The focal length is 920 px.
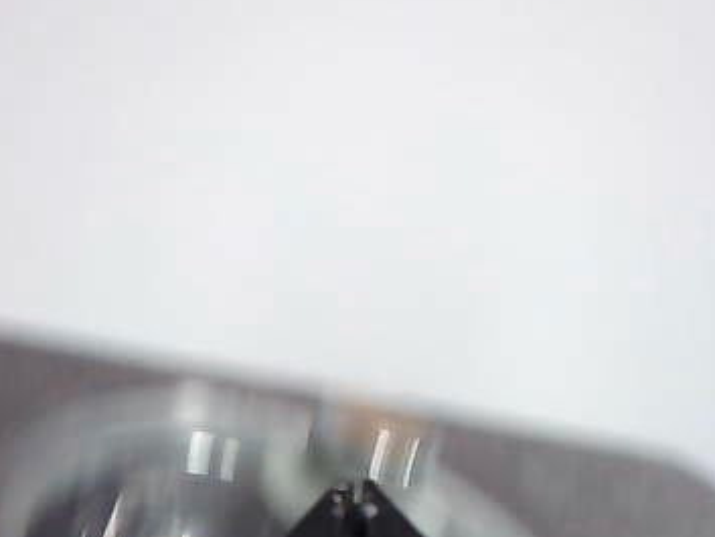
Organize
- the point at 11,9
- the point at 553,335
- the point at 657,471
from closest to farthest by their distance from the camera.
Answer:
the point at 11,9
the point at 553,335
the point at 657,471

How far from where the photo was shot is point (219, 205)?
0.85 m

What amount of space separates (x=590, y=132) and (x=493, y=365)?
272 millimetres

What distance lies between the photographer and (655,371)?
1.11 metres

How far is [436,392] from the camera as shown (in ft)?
3.32

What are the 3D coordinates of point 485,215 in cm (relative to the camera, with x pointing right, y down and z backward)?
(13.1, -5.4, -94.9)

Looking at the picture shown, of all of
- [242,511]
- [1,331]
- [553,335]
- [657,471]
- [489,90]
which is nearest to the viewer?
[242,511]

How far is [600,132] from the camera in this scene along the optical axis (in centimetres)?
95.6

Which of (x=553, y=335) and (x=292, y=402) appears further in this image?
(x=553, y=335)

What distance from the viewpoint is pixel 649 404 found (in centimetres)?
112.3

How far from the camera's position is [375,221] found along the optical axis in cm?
91.0

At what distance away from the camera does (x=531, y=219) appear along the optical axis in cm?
96.9

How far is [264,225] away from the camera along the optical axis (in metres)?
0.87

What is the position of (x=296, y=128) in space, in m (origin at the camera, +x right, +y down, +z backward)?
(-0.056, -0.127, -0.849)

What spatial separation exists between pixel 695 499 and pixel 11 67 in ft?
2.89

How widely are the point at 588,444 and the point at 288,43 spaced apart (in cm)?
61.9

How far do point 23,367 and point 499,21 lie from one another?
531 mm

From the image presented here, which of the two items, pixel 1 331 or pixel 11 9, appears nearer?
pixel 11 9

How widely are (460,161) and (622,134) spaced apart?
0.18 metres

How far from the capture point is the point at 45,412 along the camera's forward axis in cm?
70.5

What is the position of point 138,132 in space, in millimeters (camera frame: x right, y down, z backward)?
(-188, -117, -801)

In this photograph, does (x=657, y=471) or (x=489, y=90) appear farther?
(x=657, y=471)

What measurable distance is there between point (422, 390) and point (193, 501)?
625 millimetres
